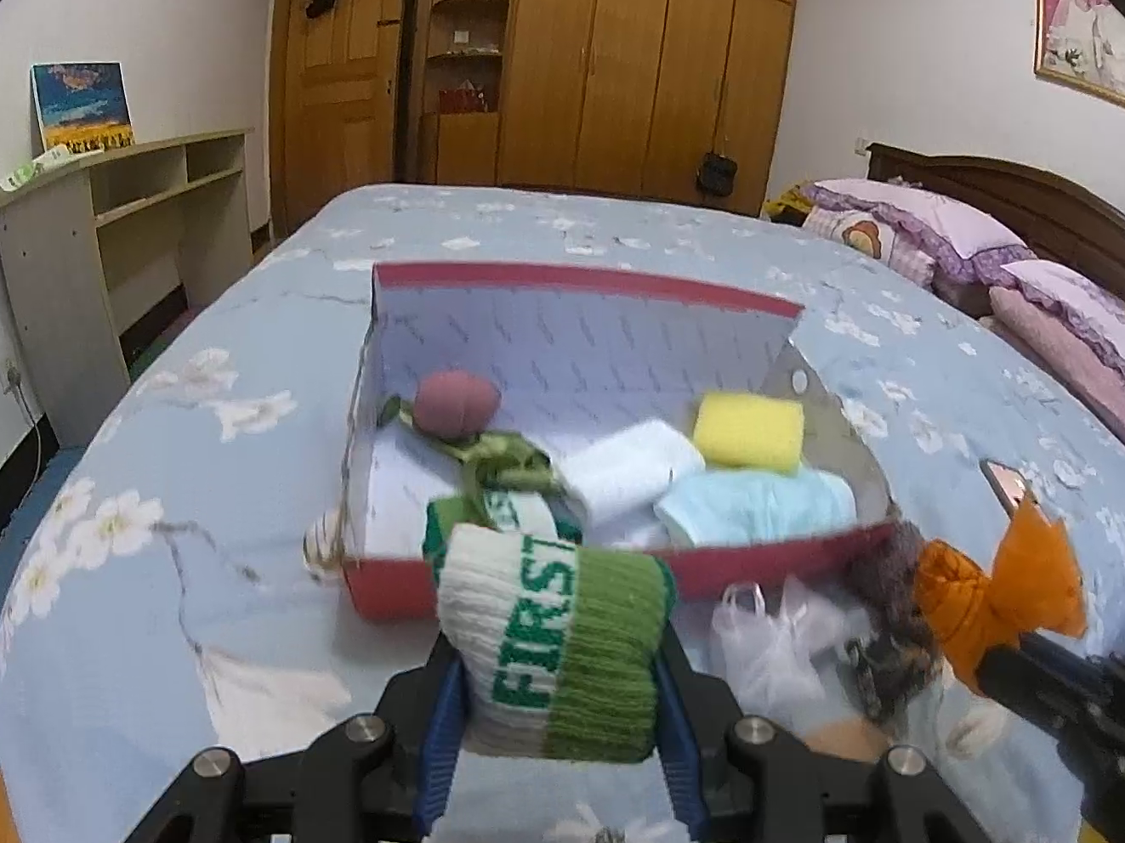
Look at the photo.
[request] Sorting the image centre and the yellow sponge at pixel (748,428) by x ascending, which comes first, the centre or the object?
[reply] the centre
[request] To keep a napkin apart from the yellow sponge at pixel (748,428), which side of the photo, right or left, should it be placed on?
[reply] left
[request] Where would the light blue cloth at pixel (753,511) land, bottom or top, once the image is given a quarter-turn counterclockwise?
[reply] top
